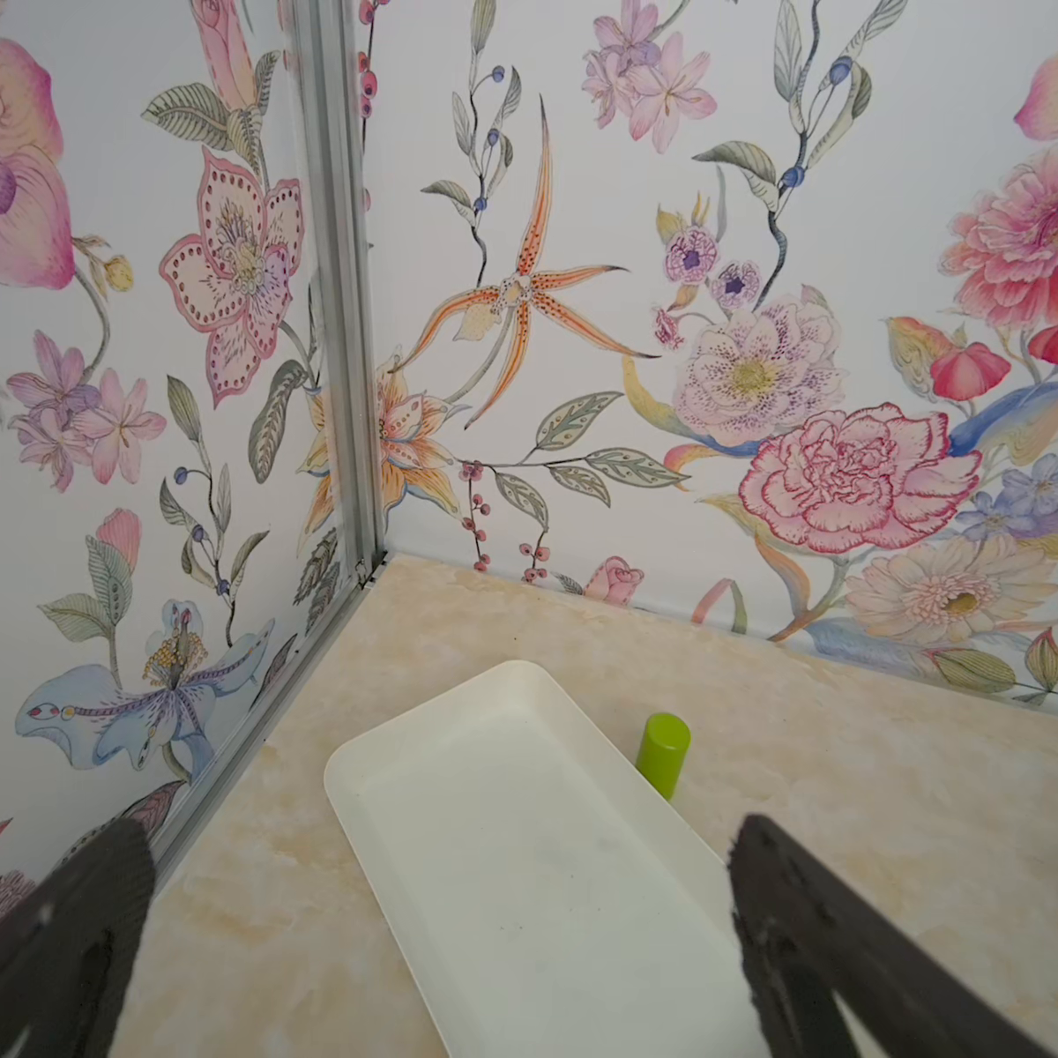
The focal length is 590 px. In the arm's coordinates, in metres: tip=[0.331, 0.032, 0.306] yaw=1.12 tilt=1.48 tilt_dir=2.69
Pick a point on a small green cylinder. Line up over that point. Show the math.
Small green cylinder: pixel (661, 753)
Spot straight below the gripper: below the picture
Offset right in the picture ≈ 0.152 m
Offset up in the picture ≈ 0.207 m
Picture right, in the arm's axes = (cos(yaw), sin(yaw)) = (cos(1.12), sin(1.12)) = (0.436, 0.900)
Picture up, in the arm's axes = (-sin(yaw), cos(yaw)) = (-0.900, 0.436)
Move = offset right × picture right + offset up × picture up = 0.152 × (0.436, 0.900) + 0.207 × (-0.900, 0.436) = (-0.120, 0.227) m
Goal = tip + move = (0.331, 0.032) + (-0.120, 0.227) = (0.211, 0.259) m
Length of the move = √((-0.120)² + 0.227²) = 0.257 m
Lined up already (within 0.02 m)? 0.257 ≥ 0.02, so no
